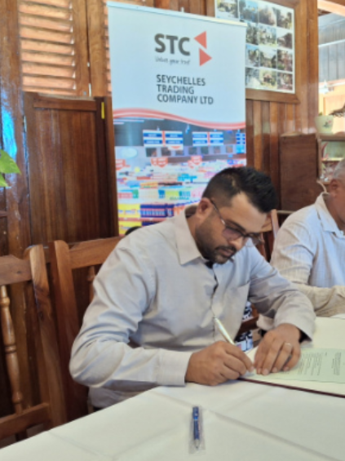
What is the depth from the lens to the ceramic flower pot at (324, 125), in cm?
383.8
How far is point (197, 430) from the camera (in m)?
0.832
